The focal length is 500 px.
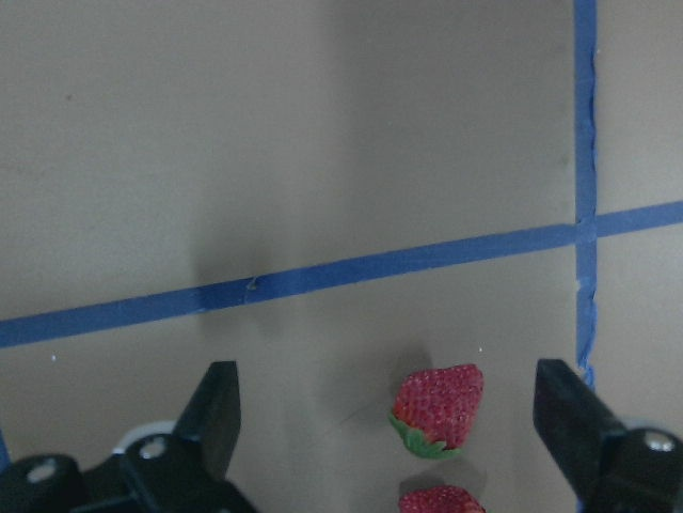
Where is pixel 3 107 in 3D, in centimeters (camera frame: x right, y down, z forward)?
(-10.9, -4.6, 15.5)

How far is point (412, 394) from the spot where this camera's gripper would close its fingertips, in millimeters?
32

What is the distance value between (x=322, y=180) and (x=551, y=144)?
0.302 feet

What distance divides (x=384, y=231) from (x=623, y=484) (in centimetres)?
12.1

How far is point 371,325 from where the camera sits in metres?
0.197

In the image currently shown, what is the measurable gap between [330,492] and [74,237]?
14.2 cm

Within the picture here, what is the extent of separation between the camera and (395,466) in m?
0.214

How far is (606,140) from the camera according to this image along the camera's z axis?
0.202 metres

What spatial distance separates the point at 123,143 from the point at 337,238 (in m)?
0.080

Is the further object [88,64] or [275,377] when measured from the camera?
[275,377]

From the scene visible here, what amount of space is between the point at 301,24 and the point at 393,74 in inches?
1.41

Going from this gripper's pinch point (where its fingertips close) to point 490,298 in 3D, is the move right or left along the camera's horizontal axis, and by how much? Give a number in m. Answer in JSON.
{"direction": "right", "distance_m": 0.046}

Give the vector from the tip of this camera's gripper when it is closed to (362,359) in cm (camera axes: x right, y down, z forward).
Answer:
(-0.7, 0.3, 4.0)

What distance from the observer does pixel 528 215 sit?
0.660ft

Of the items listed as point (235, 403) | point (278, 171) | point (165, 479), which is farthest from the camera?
point (278, 171)

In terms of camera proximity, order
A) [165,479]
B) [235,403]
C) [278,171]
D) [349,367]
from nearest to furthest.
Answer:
[165,479] → [235,403] → [278,171] → [349,367]

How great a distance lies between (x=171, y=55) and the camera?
0.162m

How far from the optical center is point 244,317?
0.609ft

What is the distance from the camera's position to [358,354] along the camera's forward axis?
0.651ft

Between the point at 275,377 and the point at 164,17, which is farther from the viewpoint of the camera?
the point at 275,377

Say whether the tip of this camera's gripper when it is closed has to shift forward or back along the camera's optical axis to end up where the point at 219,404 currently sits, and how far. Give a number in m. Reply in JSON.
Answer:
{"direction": "back", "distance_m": 0.035}

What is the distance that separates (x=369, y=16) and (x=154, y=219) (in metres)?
0.102

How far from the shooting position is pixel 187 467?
0.095 metres

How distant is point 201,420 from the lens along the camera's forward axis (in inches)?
4.47

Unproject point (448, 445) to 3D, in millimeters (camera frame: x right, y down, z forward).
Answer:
(36, 70, 183)

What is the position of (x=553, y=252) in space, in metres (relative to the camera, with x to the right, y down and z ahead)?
(0.085, -0.001, 0.207)

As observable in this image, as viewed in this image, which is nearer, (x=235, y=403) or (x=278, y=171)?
(x=235, y=403)
